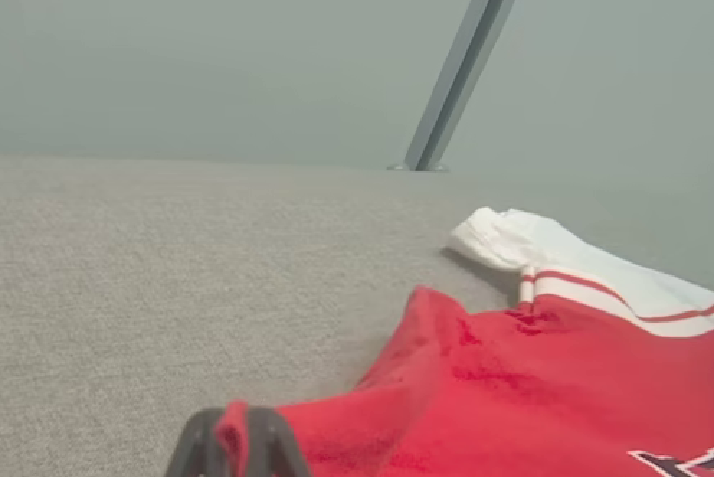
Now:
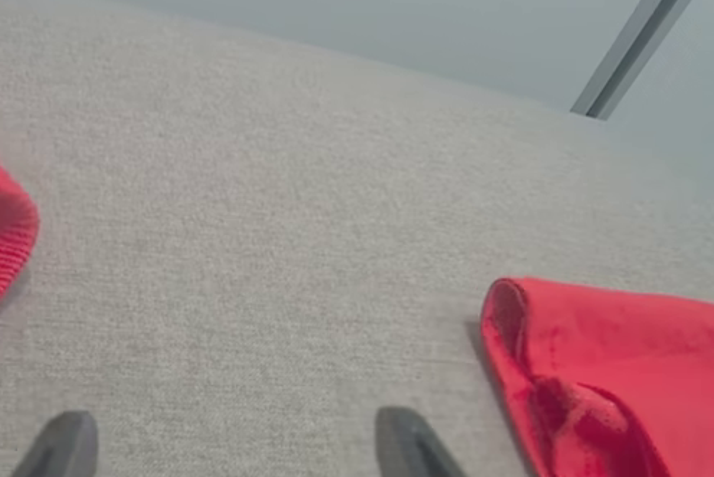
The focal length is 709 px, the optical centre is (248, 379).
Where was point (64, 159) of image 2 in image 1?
out of view
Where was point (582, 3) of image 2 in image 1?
[403, 38]
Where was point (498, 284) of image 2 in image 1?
out of view
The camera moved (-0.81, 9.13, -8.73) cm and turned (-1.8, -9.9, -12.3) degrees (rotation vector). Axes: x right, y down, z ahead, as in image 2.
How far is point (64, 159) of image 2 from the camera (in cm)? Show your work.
Same point in image 1: out of view, so can't triangulate
Estimated depth ≈ 24.5 cm
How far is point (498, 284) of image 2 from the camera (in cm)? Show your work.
Same point in image 1: out of view, so can't triangulate
Estimated depth ≈ 23.9 cm
